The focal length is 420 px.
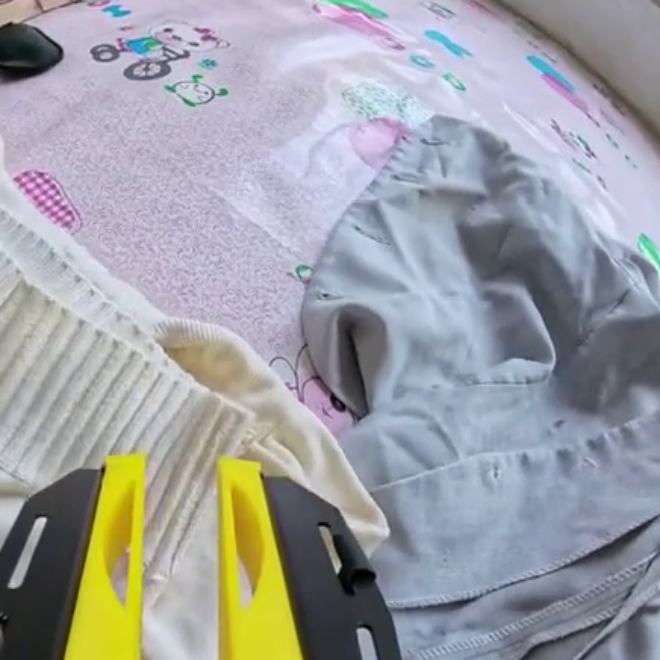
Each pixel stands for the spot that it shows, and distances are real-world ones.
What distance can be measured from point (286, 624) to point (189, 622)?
0.209 meters

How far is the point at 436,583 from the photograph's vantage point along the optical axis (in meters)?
0.297

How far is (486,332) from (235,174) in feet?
0.989

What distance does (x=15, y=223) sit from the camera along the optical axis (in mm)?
291

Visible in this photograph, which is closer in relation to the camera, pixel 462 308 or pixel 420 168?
pixel 462 308

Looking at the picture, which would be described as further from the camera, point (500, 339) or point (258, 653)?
point (500, 339)

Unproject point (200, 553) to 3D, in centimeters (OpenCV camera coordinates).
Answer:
(-8.0, 14.5, 24.2)

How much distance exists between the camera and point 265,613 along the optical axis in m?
0.064

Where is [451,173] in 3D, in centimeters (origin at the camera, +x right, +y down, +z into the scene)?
(15.6, -19.3, 52.6)

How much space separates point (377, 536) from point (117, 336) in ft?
0.740

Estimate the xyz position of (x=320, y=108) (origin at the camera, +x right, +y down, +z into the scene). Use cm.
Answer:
(0.5, -29.8, 56.0)

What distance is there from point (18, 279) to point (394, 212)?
374 mm

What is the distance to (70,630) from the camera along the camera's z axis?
0.047 meters

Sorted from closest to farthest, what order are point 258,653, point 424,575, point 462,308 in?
point 258,653
point 424,575
point 462,308

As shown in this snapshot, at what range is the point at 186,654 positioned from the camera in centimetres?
19.0

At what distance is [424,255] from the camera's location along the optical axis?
46.6 centimetres

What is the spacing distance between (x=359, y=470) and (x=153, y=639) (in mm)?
192

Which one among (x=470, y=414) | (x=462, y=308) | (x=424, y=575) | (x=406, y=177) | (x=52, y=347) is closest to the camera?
(x=52, y=347)

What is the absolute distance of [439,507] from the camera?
1.019 ft

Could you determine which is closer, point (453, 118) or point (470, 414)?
point (470, 414)

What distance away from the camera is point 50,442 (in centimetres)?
23.4

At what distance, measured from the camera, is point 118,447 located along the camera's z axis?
0.798 feet

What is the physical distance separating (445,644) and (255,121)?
0.562m
